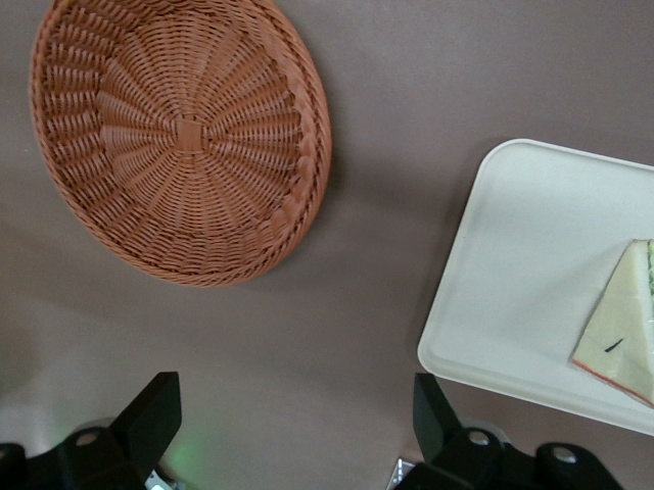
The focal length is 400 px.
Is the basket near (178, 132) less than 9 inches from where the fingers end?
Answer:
no
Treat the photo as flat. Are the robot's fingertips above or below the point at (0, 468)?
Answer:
above
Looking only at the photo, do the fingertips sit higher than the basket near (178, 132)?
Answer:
no
